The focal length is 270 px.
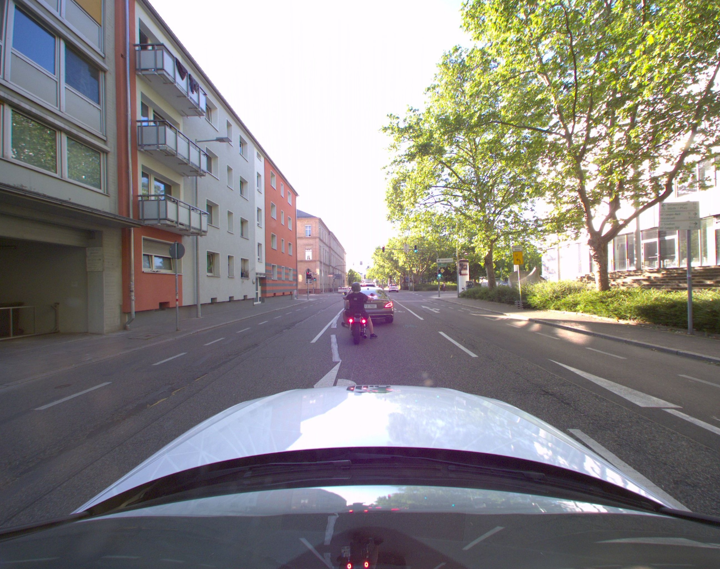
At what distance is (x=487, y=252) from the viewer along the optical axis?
68.5 feet

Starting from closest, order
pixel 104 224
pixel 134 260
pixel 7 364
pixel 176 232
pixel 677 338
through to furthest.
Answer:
1. pixel 7 364
2. pixel 677 338
3. pixel 104 224
4. pixel 134 260
5. pixel 176 232

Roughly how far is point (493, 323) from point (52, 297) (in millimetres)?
15520

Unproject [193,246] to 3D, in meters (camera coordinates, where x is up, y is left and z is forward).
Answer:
(1.74, 8.35, 13.10)

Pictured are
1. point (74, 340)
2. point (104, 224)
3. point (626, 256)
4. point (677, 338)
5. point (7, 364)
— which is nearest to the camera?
point (7, 364)

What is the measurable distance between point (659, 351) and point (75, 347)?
47.0 feet

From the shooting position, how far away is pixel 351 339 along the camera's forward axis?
6.84 m

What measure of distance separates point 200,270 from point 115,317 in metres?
4.83

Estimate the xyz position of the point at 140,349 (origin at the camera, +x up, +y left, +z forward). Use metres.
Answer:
(-1.79, 6.07, 7.30)

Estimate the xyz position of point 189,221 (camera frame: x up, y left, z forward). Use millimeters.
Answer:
(2505, 7313, 11223)

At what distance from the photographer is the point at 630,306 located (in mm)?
9101

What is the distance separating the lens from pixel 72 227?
816 cm

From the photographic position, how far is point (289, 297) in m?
29.3

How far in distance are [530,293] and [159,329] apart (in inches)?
681

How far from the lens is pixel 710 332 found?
6.98 meters

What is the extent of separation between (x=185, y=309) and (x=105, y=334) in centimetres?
399

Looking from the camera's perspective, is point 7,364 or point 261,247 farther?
point 261,247

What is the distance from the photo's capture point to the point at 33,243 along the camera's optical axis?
905 cm

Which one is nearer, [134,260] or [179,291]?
[134,260]

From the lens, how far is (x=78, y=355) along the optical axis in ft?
21.0

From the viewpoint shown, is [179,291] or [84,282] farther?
[179,291]

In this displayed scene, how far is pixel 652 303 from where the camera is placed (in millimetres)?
8522

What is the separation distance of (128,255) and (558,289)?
18.2 metres
